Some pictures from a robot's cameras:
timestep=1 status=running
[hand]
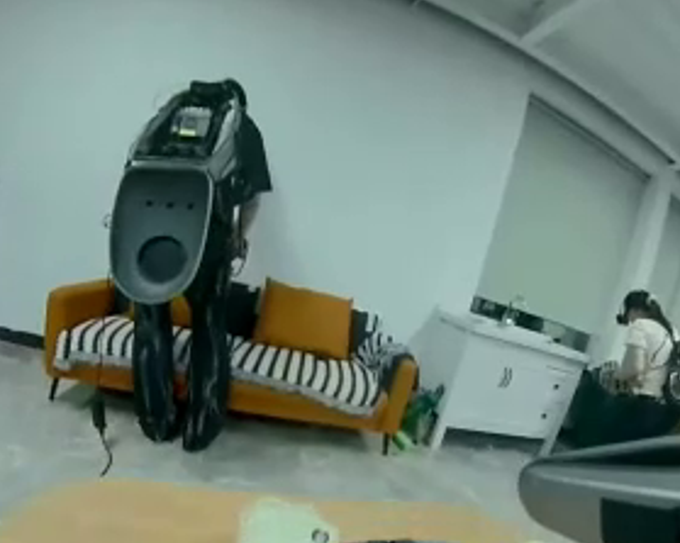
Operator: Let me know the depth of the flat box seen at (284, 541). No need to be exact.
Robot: Depth: 0.5 metres.
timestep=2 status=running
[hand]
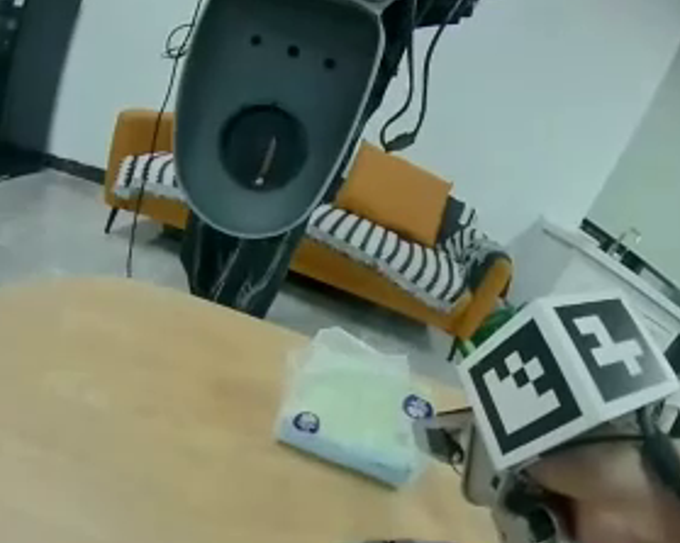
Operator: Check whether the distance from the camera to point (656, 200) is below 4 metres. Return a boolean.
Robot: true
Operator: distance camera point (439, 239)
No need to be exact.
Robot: Around 1.9 metres.
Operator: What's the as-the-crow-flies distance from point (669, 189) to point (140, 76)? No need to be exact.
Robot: 3.1 metres
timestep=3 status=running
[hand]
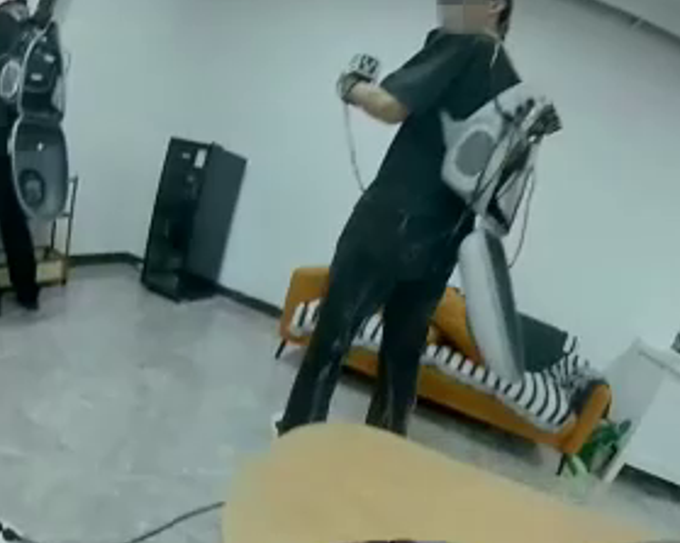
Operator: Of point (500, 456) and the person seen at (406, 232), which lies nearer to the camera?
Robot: Should be the person seen at (406, 232).
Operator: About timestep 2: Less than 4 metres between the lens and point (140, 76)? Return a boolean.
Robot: true
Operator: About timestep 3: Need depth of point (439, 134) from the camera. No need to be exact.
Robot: Somewhere near 1.0 metres.
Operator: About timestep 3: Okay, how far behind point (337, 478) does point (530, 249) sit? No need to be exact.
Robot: Looks like 1.5 metres.
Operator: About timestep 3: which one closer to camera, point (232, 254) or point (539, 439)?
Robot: Point (539, 439), by the look of it.
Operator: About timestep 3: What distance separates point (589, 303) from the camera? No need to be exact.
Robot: I'd estimate 1.9 metres.
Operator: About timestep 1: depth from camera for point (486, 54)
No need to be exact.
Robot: 2.2 metres from the camera.
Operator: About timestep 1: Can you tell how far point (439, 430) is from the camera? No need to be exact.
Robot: Looks like 1.9 metres.
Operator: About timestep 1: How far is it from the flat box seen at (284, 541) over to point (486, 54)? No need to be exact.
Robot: Looks like 2.8 metres.
